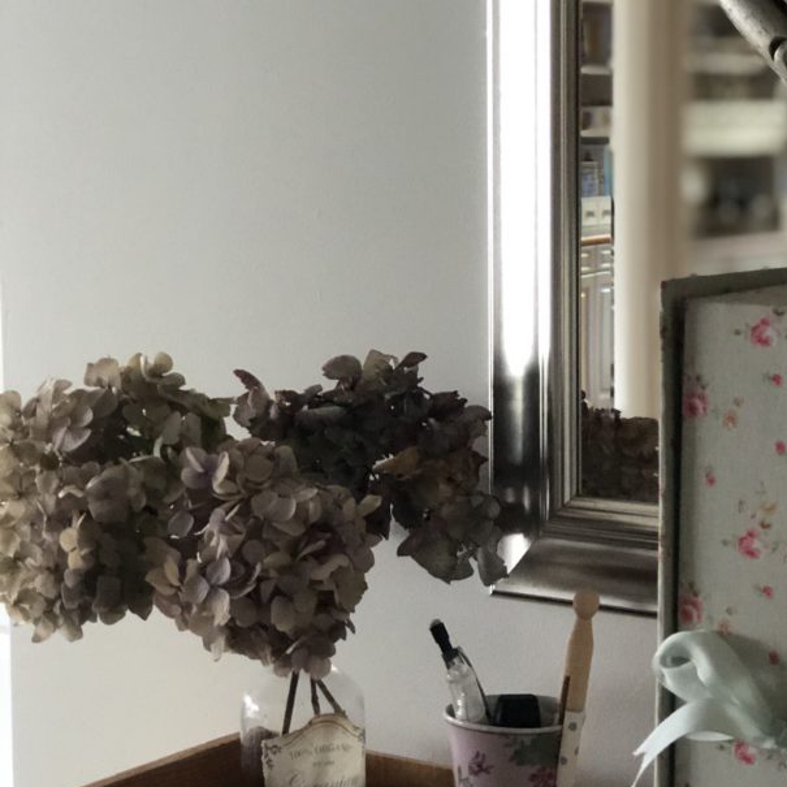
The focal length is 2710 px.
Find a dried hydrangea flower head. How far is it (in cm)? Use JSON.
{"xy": [392, 455], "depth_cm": 149.2}
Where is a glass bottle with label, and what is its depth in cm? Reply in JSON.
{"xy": [302, 768], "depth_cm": 148.6}
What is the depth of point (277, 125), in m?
1.633
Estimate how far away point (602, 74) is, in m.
1.464
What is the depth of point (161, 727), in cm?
175.1
